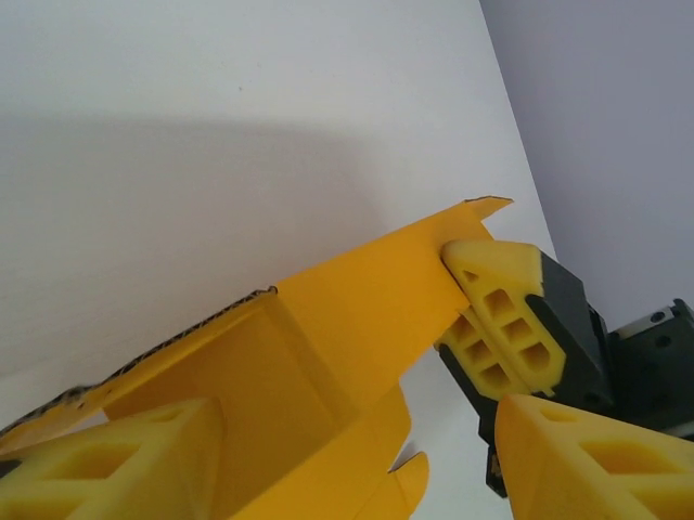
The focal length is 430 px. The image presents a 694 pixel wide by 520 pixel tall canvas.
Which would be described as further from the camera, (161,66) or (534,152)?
(534,152)

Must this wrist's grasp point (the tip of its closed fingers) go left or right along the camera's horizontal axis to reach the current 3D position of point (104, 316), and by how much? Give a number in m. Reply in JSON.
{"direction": "left", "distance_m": 0.111}

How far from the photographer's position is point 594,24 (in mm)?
587

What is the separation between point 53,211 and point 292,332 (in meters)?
0.142

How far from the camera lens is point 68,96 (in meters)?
0.200

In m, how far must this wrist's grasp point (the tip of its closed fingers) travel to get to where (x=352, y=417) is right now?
0.014

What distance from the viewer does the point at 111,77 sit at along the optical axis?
21.6cm

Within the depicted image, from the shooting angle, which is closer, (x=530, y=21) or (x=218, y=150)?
(x=218, y=150)

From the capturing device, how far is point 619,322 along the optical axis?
2.101 ft

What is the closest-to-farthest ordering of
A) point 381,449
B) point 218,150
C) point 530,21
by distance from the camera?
point 218,150
point 381,449
point 530,21

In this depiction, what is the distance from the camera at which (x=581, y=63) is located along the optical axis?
1.988ft

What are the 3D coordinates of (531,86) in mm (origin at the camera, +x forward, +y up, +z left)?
(655, 270, -293)

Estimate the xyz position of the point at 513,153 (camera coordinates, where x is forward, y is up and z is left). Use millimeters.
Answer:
(612, 154, -246)

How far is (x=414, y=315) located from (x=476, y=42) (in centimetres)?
57.8

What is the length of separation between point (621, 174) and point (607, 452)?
659mm

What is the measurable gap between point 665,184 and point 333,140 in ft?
1.663

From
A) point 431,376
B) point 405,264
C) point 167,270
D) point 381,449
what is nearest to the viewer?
point 405,264

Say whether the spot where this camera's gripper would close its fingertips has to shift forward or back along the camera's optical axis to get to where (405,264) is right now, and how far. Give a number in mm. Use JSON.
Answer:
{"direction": "forward", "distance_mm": 57}

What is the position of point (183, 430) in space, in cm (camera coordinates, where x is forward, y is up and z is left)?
(7.5, -3.0, 2.9)

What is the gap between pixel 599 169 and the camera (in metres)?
0.620

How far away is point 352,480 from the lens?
10.51 inches

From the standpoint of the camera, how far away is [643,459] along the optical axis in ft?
0.221

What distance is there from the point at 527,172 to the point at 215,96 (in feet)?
1.720

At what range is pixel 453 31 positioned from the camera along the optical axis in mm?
536

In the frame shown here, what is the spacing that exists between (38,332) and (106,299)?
29mm

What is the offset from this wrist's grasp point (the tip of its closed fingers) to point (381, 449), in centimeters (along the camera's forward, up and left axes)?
(19.8, -9.5, -2.4)

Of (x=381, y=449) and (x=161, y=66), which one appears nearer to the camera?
(x=161, y=66)
